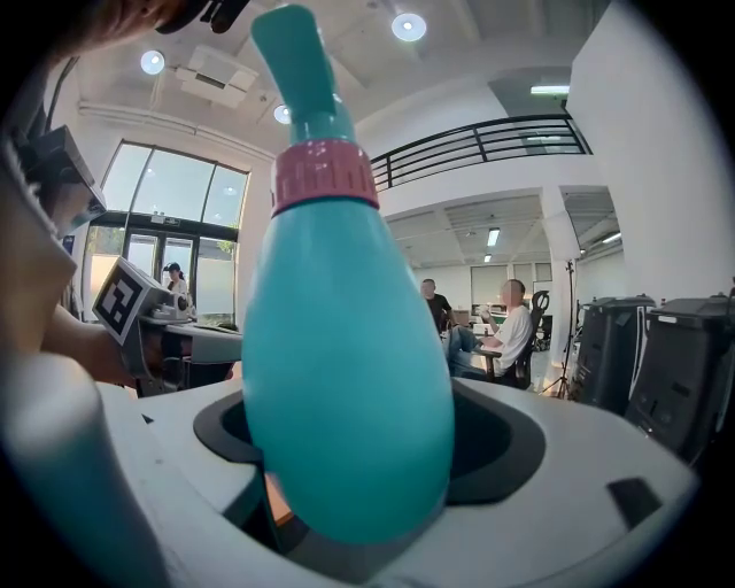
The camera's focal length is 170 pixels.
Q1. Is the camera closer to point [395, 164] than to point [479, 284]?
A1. Yes

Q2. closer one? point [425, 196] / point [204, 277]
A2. Point [425, 196]

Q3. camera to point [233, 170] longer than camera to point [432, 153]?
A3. Yes

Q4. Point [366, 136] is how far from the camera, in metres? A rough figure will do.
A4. 2.9 meters

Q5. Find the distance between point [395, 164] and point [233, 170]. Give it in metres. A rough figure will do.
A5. 3.9 meters

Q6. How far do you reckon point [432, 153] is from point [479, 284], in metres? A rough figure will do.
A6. 5.4 meters

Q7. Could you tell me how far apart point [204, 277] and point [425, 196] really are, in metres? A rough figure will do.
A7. 4.4 meters

